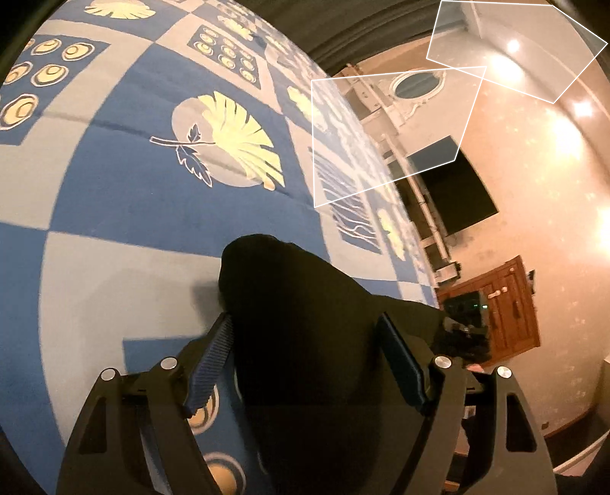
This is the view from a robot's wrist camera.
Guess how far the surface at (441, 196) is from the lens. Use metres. about 1.6 metres
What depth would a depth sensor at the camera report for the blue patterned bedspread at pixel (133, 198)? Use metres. about 0.1 metres
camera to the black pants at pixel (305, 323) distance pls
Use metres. about 0.1 metres
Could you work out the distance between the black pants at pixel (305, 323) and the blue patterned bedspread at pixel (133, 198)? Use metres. about 0.1 metres
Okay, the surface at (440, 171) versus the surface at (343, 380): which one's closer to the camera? the surface at (343, 380)
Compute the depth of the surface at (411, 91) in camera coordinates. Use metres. about 2.1 metres
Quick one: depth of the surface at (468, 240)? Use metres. about 1.6 metres
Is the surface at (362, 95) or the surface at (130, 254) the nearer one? the surface at (130, 254)
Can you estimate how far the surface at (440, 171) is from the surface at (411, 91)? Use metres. about 1.3 metres
